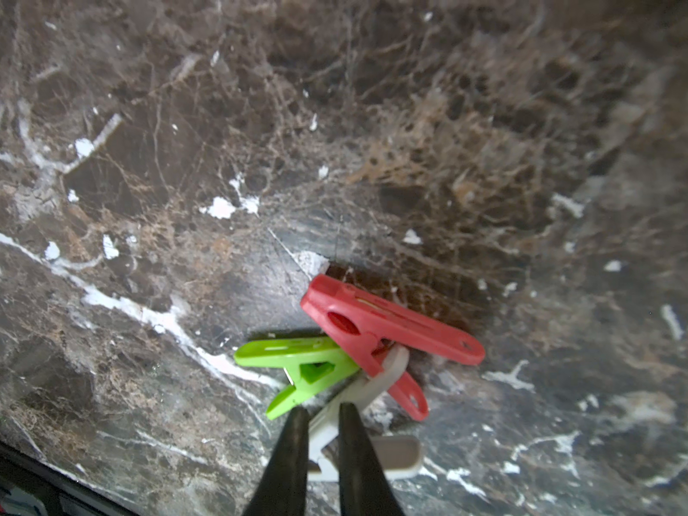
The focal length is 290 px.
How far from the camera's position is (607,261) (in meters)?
0.082

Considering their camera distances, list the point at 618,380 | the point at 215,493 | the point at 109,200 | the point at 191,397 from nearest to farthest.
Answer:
the point at 618,380
the point at 109,200
the point at 191,397
the point at 215,493

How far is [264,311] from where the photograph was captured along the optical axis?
0.112 meters

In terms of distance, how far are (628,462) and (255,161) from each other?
15.0cm

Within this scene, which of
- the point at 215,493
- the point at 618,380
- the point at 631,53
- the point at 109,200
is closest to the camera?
the point at 631,53

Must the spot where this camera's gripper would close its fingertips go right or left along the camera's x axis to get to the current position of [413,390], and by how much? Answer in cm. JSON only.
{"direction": "right", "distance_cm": 3.0}

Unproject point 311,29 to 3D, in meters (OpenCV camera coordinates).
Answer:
(-0.009, -0.059, 0.079)

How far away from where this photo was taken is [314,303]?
0.092m

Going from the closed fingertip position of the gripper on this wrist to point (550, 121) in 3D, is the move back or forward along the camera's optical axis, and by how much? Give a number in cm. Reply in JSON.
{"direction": "back", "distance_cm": 2.0}

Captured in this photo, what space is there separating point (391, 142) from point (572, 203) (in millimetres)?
49

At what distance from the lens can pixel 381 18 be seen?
0.247 ft

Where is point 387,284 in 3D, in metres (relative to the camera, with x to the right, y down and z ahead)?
(0.014, 0.008, 0.098)

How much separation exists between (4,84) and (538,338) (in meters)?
0.215

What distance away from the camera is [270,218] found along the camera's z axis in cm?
9.9

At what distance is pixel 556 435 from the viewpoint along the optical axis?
101 mm

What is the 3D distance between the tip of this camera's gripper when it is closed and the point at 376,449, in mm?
26

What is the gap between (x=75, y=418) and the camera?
0.173 m

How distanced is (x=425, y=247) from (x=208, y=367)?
0.108 meters

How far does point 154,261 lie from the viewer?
0.384 ft

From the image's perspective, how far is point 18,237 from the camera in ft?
0.433

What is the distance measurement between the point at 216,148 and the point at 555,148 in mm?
99

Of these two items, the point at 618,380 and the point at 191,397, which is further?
the point at 191,397

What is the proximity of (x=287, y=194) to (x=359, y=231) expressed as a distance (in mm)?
27

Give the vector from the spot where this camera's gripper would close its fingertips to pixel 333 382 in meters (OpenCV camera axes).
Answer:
(0.003, -0.008, 0.009)

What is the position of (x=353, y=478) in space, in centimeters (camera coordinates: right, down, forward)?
(0.2, 4.6, 6.5)

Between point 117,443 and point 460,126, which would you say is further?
point 117,443

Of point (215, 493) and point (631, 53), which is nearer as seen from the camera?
point (631, 53)
